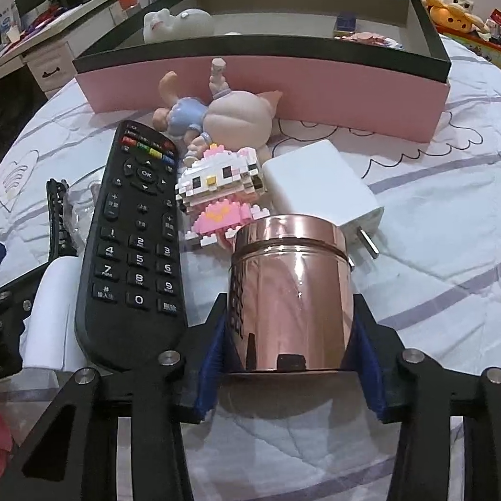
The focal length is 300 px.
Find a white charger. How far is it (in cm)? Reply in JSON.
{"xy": [311, 180], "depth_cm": 13.3}
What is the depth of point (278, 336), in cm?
8.3
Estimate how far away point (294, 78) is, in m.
0.157
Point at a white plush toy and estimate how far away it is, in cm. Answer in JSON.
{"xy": [194, 22], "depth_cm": 21.0}
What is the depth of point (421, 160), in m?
0.161
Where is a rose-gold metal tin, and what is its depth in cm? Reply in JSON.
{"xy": [290, 296], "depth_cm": 8.8}
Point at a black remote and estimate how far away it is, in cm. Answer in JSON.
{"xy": [130, 303], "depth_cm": 8.8}
